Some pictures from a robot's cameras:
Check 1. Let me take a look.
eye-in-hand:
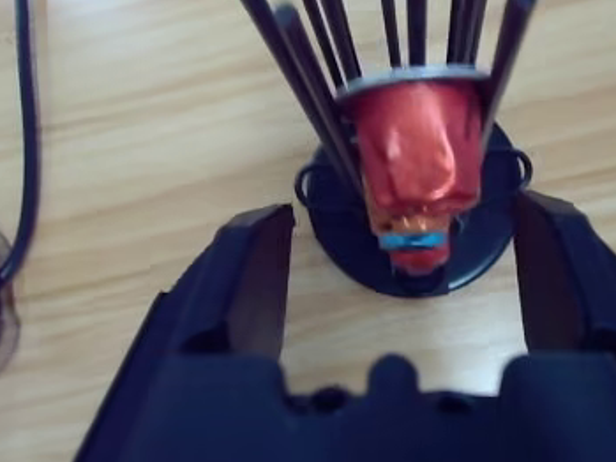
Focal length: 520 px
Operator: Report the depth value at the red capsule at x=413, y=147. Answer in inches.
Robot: Around 4.1 inches.
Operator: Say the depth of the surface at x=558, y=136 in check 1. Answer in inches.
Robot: Around 10.2 inches.
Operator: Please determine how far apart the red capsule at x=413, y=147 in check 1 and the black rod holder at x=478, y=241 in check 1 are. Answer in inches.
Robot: Around 6.4 inches.
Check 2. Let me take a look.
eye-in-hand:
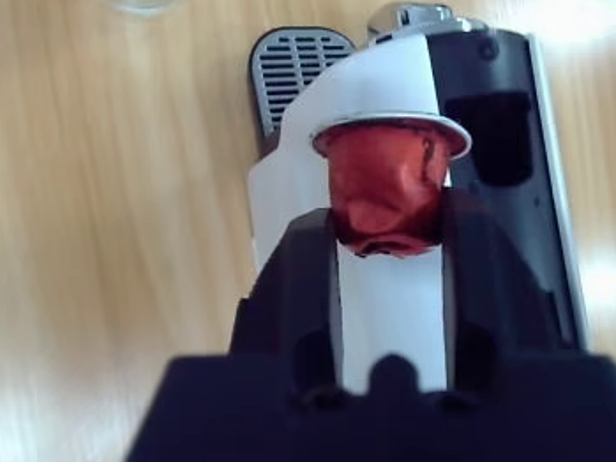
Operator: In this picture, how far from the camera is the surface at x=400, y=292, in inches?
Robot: Around 7.9 inches.
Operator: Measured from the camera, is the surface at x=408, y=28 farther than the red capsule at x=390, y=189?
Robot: Yes.
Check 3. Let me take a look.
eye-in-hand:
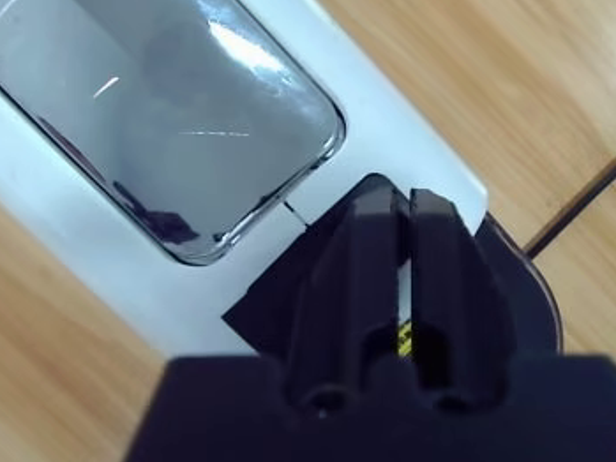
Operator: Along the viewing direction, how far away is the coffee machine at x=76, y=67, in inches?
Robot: Around 4.8 inches.
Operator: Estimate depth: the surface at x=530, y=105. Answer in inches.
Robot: Around 13.7 inches.
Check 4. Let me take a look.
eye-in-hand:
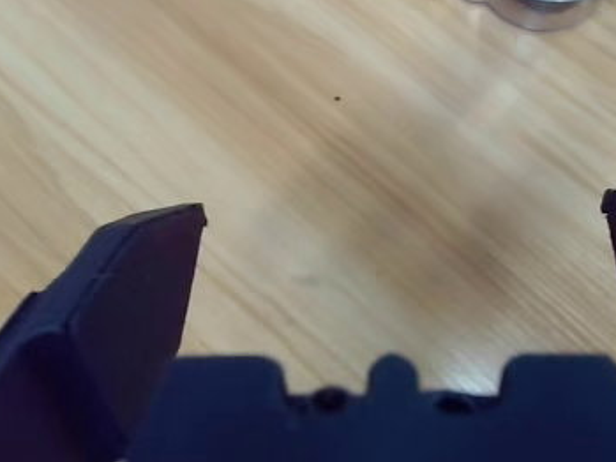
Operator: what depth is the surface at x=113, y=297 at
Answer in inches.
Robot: Around 3.5 inches.
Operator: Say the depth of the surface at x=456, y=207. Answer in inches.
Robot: Around 9.5 inches.
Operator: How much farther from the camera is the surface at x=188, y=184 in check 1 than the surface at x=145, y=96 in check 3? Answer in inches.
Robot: 6.9 inches.
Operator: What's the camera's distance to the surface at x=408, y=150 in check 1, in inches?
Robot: Around 4.1 inches.
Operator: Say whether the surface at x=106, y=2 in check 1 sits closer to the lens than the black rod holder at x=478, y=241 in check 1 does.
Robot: No.
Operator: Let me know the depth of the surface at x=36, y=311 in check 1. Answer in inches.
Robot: Around 11.8 inches.
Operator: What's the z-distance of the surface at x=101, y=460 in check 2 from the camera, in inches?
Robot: Around 13.7 inches.
